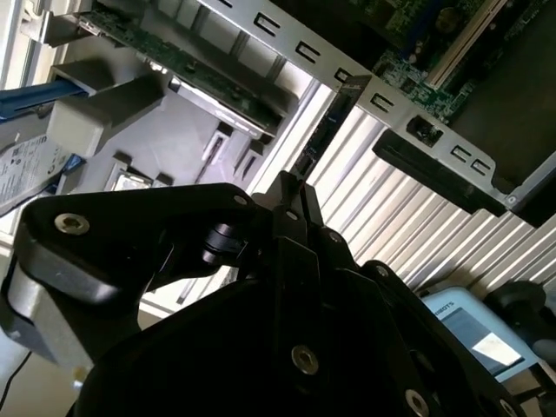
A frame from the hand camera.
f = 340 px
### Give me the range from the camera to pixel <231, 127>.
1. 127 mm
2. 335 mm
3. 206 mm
2. 335 mm

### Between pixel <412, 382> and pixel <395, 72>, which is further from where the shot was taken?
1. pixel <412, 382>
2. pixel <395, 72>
2. pixel <395, 72>

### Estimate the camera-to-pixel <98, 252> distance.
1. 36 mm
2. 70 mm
2. 70 mm

